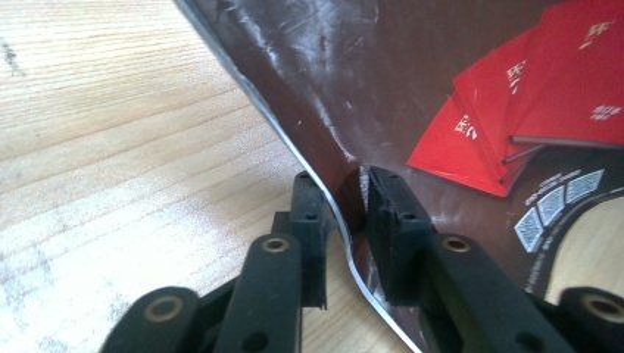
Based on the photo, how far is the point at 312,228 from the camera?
0.247ft

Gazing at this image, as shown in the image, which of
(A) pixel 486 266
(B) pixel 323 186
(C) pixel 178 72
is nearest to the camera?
(A) pixel 486 266

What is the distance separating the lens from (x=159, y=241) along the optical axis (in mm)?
108

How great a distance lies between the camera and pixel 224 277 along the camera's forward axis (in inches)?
4.34

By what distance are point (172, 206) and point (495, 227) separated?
0.513 ft

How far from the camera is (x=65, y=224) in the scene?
100 millimetres

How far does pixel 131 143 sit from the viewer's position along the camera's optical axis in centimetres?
11.9

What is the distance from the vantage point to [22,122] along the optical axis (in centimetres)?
10.9

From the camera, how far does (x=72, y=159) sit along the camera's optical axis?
109mm

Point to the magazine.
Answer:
(368, 88)

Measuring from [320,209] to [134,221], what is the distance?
68mm

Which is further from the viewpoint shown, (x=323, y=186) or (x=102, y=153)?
(x=102, y=153)

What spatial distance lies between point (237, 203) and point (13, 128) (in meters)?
0.08

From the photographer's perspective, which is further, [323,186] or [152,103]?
[152,103]

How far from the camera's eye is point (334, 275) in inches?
4.68

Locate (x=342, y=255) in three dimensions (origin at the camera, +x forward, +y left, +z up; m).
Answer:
(0.123, -0.011, -0.030)

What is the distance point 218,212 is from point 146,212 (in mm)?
24

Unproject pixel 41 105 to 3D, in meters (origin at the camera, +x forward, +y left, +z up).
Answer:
(0.113, 0.097, 0.026)
